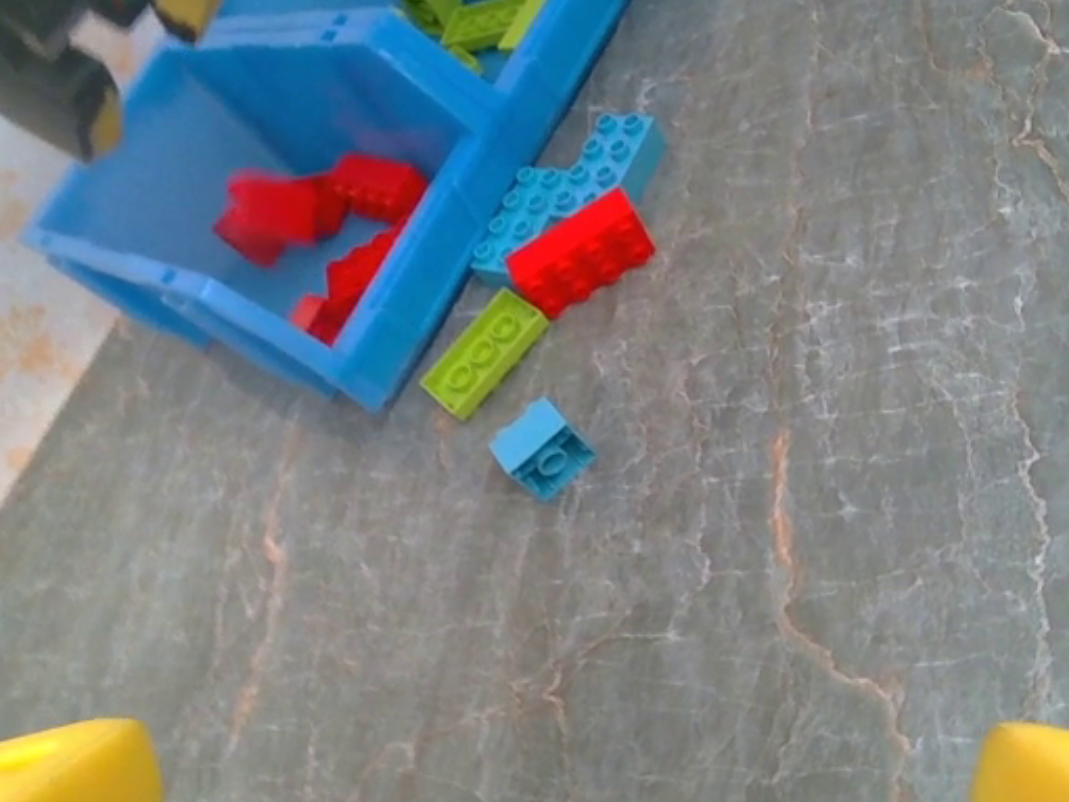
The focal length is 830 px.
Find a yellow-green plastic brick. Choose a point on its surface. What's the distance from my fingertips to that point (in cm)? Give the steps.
Where the fingertips would meet: at (562, 759), depth ≈ 9.4 cm
Yellow-green plastic brick: at (494, 342), depth ≈ 40.3 cm
Ahead = object depth - fingertip depth = 40.3 - 9.4 = 30.9 cm
Right of the fingertips ≈ -2.9 cm
Down from the fingertips ≈ -8.9 cm
Total distance = √(ahead² + right² + down²) = √(30.9² + (-2.9)² + (-8.9)²) = 32.3 cm
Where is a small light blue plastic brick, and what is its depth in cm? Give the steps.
Pixel: (542, 451)
Edges: (513, 476), (569, 426)
Apparent size = √((569 - 513)² + (476 - 426)²) = 75 px
Real size ≈ 3.2 cm
Depth = focal length · real size / apparent size = 830 · 3.2 / 75 = 35.4 cm
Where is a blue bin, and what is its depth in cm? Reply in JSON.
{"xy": [308, 74], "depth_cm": 42.6}
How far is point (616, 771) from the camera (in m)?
0.29
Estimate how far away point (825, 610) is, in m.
0.29
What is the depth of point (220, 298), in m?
0.35
